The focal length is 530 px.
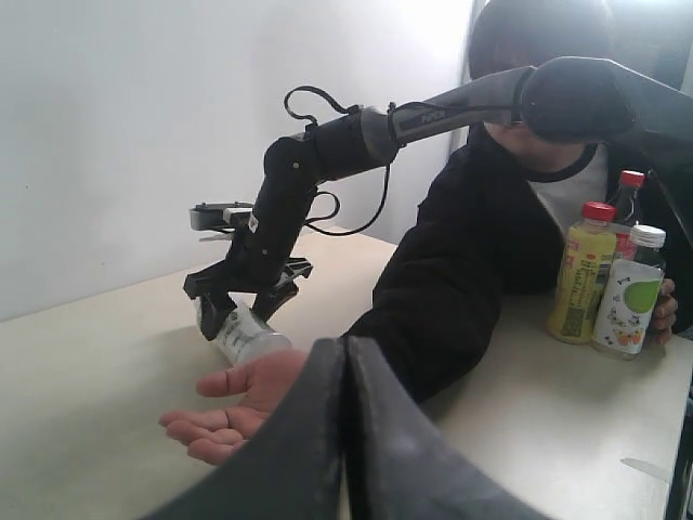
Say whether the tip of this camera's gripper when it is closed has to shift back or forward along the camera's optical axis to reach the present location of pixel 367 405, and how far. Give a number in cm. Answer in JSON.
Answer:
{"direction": "back", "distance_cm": 3.2}

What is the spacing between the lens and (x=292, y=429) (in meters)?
0.08

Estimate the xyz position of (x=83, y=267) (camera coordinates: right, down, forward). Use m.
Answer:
(-0.359, 0.043, 0.740)

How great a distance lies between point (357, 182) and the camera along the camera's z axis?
126.0 centimetres

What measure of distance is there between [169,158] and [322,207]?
0.42 metres

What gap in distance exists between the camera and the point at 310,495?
6.2 centimetres

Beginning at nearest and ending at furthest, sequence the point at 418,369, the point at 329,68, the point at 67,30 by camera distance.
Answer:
the point at 418,369 → the point at 67,30 → the point at 329,68

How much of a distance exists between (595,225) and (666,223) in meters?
0.16

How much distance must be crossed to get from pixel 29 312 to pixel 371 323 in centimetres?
45.6

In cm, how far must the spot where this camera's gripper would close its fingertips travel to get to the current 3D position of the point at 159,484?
39.9

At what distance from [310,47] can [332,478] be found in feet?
3.28

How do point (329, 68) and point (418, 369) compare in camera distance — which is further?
point (329, 68)

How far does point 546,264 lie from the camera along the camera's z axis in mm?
825

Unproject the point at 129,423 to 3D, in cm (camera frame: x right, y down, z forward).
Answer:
(-20.5, 17.8, 51.3)

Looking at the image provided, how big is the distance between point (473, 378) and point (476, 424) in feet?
0.29

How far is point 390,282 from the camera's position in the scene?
2.138 ft

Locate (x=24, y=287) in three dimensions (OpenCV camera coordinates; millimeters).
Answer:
(-405, 65, 681)

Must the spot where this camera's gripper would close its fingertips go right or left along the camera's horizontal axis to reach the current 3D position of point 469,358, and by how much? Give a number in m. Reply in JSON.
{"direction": "right", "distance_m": 0.133}

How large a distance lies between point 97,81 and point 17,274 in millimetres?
263

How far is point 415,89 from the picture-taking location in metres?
1.35

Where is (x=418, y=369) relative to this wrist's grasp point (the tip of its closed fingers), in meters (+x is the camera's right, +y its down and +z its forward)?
(0.073, 0.103, 0.418)

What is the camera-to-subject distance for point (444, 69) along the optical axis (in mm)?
1451

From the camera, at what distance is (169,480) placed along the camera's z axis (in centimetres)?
45.0

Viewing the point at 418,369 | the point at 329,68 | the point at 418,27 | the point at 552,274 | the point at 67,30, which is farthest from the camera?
the point at 418,27

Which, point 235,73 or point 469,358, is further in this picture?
point 235,73

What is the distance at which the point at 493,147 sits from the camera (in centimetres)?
77.6

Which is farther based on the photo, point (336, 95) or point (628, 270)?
point (336, 95)
